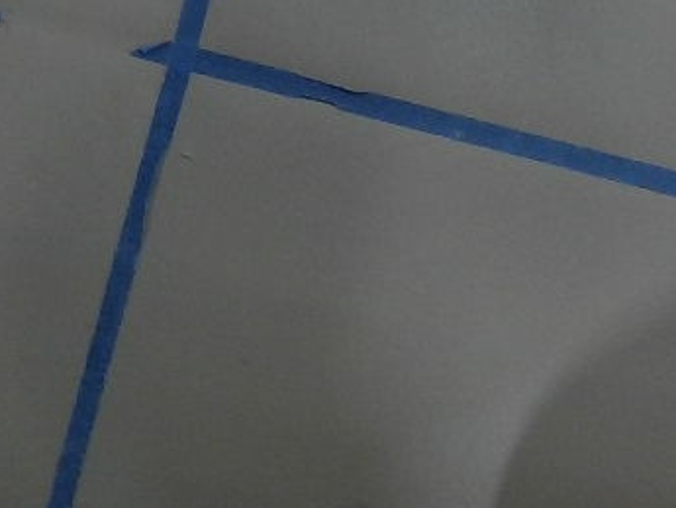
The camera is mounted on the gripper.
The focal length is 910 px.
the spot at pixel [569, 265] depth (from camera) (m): 0.353
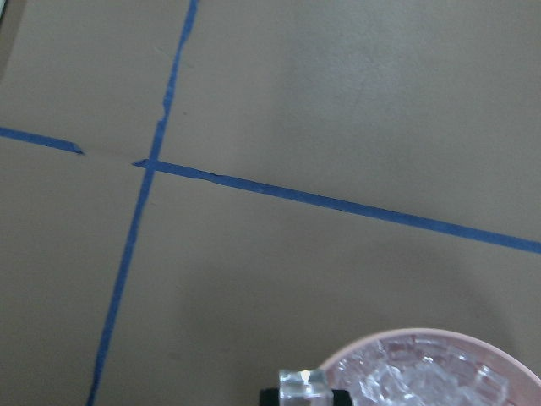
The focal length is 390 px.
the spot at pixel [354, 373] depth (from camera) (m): 0.306
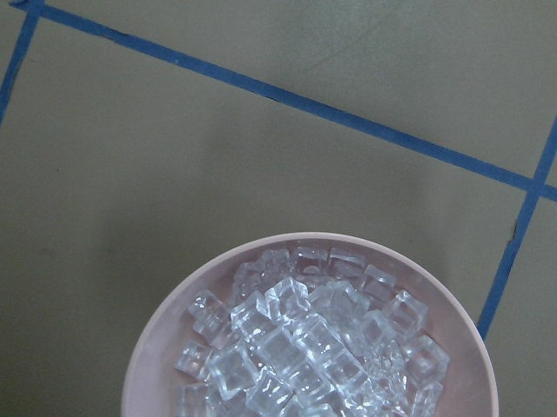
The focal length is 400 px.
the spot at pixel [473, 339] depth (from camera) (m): 0.217
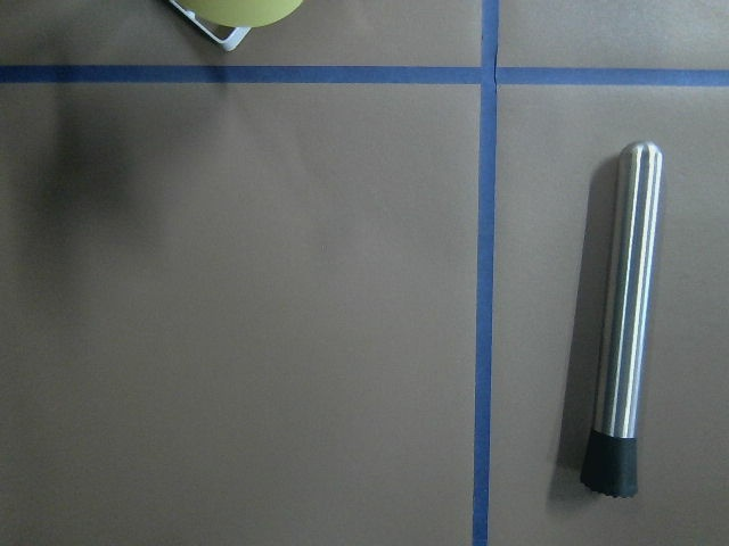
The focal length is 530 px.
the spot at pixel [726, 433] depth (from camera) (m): 0.337
